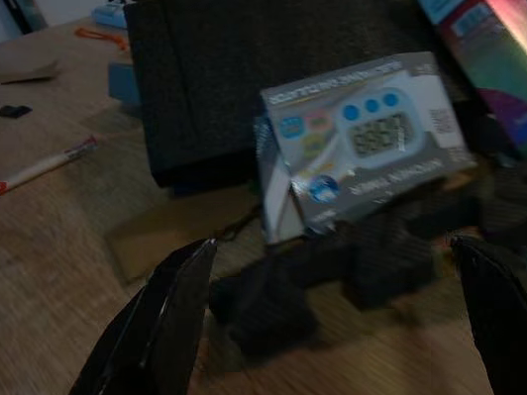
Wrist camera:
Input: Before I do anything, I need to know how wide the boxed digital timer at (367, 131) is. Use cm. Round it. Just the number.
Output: 7
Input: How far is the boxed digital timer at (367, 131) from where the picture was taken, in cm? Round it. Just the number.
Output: 16
